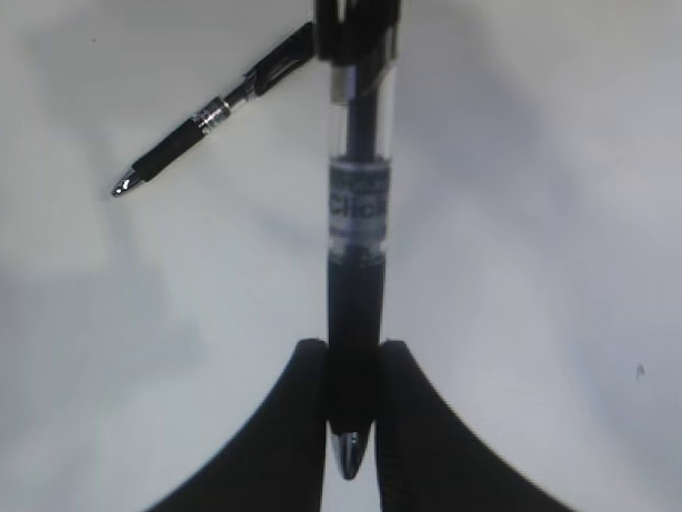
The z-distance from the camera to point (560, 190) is 0.31 metres.
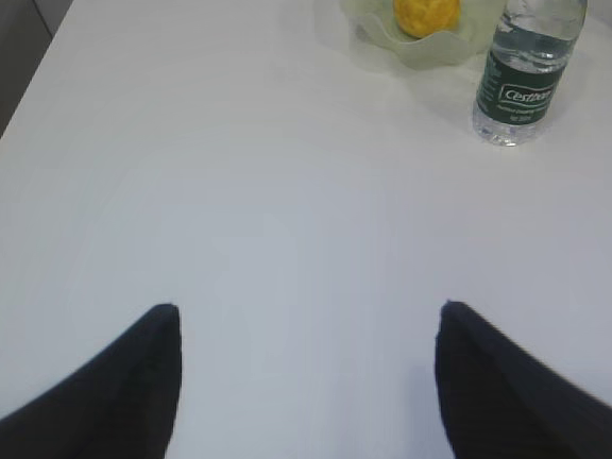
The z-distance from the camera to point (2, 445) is 0.07 metres.
